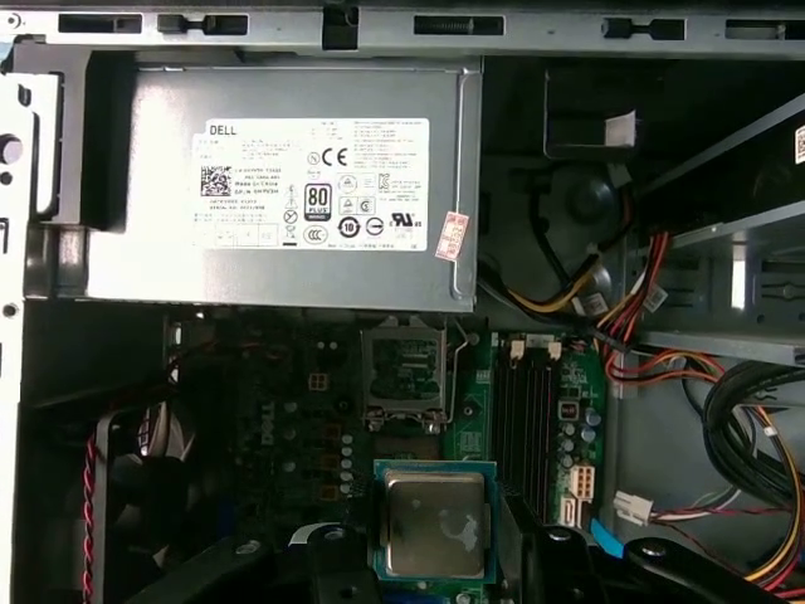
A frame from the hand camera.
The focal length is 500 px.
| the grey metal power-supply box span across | 8.0 centimetres |
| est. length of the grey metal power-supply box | 11.4 centimetres |
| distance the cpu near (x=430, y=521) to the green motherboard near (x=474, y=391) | 15.2 centimetres |
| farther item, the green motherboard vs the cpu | The green motherboard |
